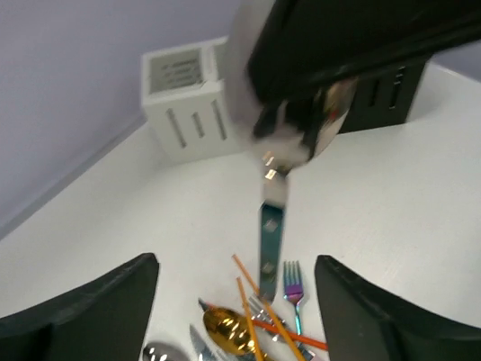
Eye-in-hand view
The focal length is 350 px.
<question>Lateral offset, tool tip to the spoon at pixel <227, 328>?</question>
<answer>18 mm to the left.</answer>
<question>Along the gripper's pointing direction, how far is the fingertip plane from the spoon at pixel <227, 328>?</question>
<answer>~69 mm.</answer>
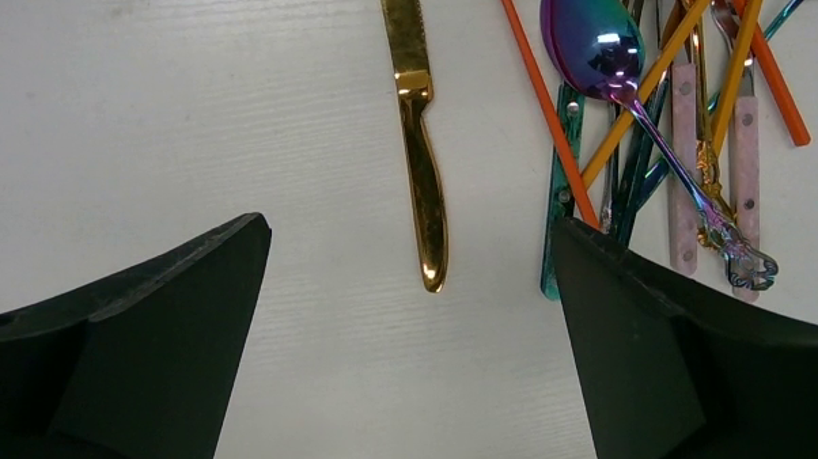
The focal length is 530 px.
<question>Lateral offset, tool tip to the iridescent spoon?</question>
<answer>83 mm to the right.</answer>
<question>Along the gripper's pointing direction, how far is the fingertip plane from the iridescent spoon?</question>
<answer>~126 mm.</answer>
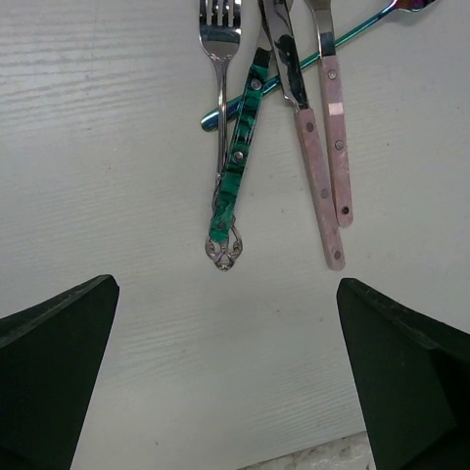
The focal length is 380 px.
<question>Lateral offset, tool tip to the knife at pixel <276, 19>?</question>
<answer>27 mm to the right.</answer>
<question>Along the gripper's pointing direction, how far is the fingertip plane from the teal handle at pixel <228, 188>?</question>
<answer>~102 mm.</answer>
